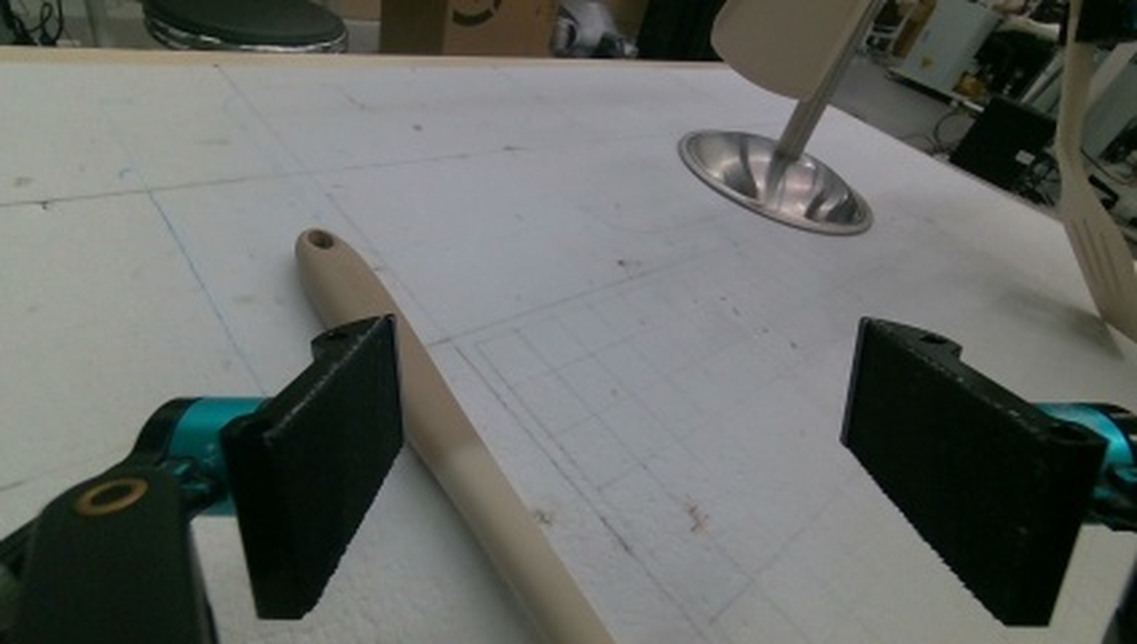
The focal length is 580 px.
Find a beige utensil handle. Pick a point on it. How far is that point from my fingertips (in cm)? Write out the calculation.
Where the fingertips would meet: at (618, 360), depth ≈ 11.4 cm
Beige utensil handle: at (349, 296), depth ≈ 19.6 cm
Ahead = object depth − fingertip depth = 19.6 − 11.4 = 8.2 cm
Right of the fingertips ≈ -8.4 cm
Down from the fingertips ≈ -1.6 cm
Distance = √(ahead² + right² + down²) = √(8.2² + (-8.4)² + (-1.6)²) = 11.8 cm
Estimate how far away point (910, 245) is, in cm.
40.2
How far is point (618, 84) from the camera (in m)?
0.510
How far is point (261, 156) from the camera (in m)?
0.277
